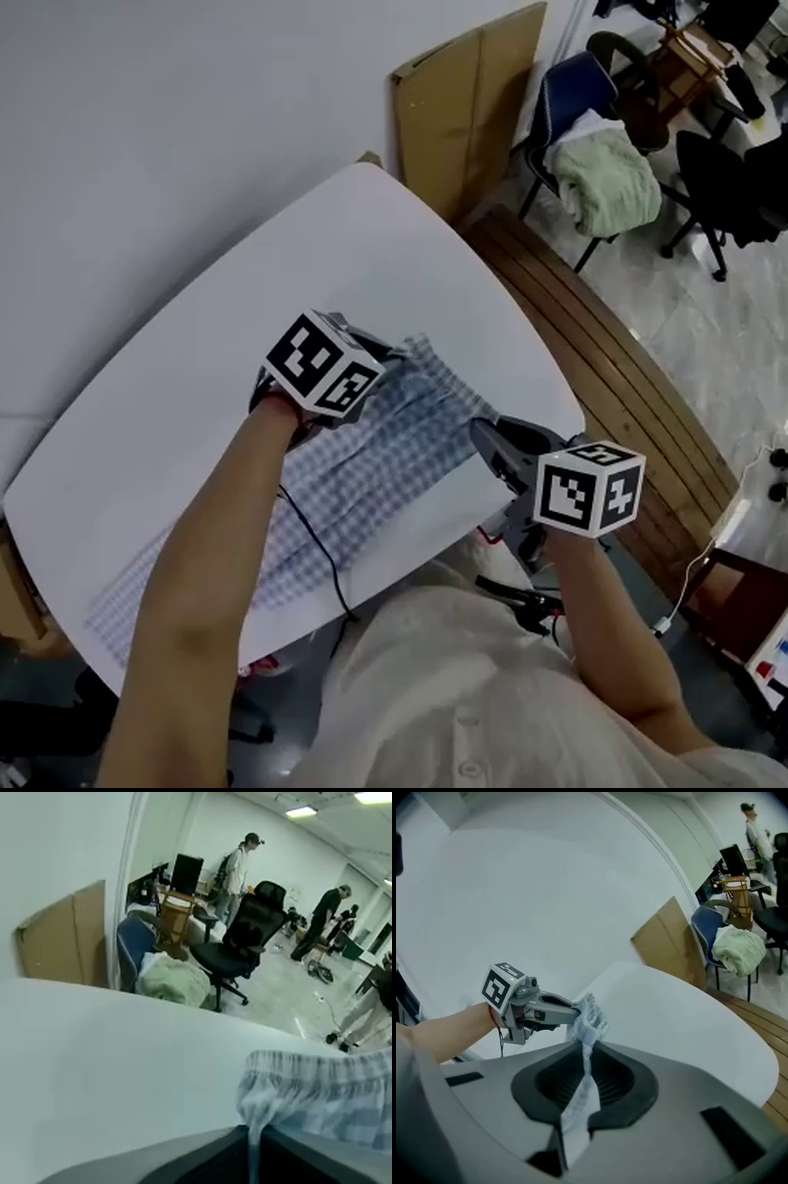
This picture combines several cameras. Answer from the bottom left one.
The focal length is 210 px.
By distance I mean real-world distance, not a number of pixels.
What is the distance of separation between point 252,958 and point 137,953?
1105 mm

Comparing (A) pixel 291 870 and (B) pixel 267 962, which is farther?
(A) pixel 291 870

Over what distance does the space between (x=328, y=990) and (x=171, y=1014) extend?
11.002ft

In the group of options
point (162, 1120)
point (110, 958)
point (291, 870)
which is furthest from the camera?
point (291, 870)

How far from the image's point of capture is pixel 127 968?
3.567 feet

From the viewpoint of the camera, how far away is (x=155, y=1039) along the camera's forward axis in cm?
25.2

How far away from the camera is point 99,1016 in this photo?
266mm

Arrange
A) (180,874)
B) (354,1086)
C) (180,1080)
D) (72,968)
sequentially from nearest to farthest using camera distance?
(354,1086) < (180,1080) < (72,968) < (180,874)

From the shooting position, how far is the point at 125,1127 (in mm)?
167

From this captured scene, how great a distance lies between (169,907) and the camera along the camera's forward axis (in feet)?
7.135

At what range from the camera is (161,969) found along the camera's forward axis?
1271 millimetres

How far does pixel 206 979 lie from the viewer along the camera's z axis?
4.509ft

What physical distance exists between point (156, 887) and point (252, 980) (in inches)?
67.94

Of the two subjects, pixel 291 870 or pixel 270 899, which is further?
pixel 291 870

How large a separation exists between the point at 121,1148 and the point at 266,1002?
2.252m

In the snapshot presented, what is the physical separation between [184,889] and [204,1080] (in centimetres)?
320.9

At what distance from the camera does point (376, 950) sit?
14.275ft

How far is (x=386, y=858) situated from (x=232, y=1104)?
5.523 m

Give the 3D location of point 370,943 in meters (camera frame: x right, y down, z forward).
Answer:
(4.710, -1.474, 4.487)

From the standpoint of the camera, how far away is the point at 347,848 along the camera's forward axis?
379.0 cm

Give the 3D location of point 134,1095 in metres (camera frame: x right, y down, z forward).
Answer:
(-0.065, 0.103, 0.193)

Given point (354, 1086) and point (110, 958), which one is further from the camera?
point (110, 958)

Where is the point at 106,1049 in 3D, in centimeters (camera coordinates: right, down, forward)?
(-10.3, 6.5, 23.0)
